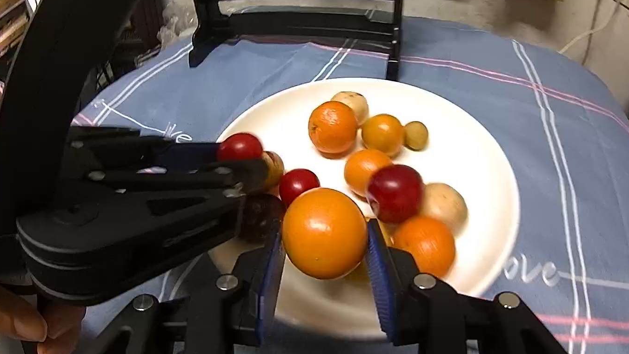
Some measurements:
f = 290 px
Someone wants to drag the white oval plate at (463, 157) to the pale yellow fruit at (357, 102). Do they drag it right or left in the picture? Left
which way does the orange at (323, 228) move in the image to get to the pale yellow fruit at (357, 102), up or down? Up
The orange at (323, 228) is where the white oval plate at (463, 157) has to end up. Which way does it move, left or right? Left
